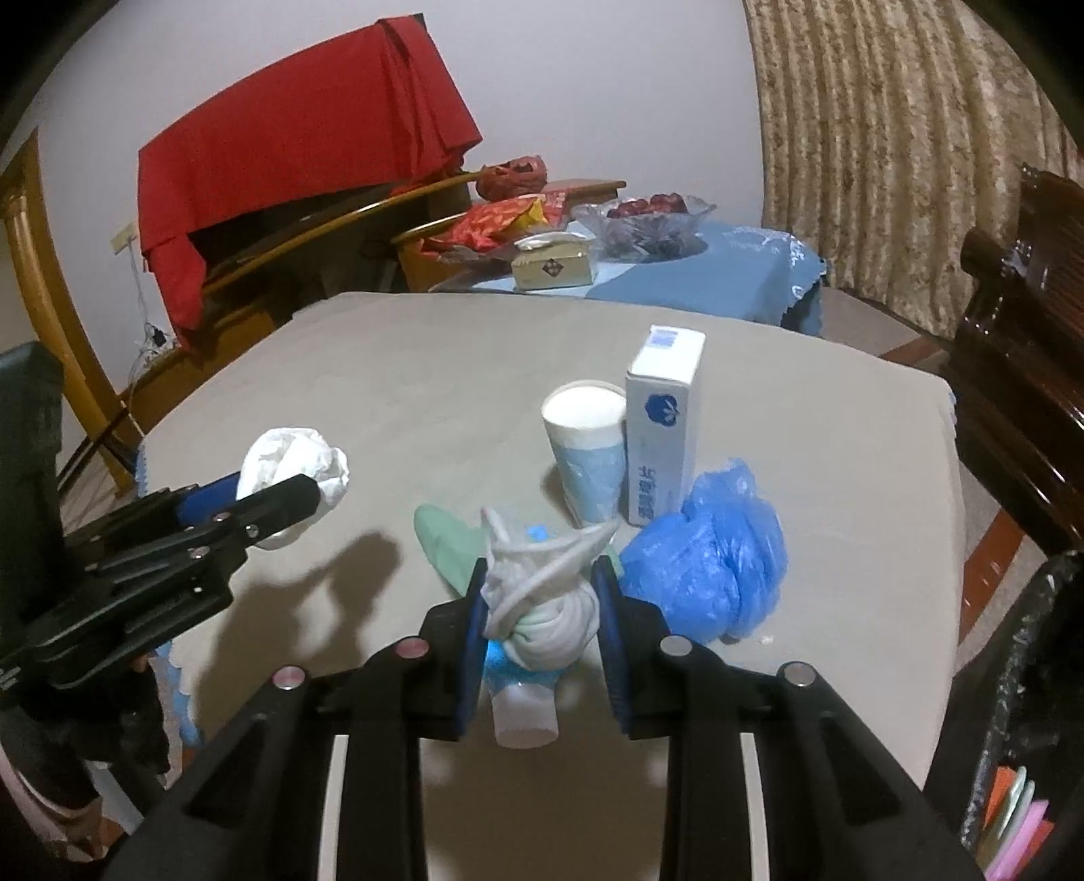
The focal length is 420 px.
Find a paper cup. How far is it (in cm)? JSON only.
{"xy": [587, 455], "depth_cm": 21.2}
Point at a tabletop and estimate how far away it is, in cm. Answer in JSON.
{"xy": [407, 380], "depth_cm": 45.7}
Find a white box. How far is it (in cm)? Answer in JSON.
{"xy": [661, 434], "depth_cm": 19.3}
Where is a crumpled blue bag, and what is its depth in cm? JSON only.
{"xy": [712, 563], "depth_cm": 17.5}
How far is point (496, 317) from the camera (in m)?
0.544
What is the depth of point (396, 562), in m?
0.262
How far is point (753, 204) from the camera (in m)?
1.842
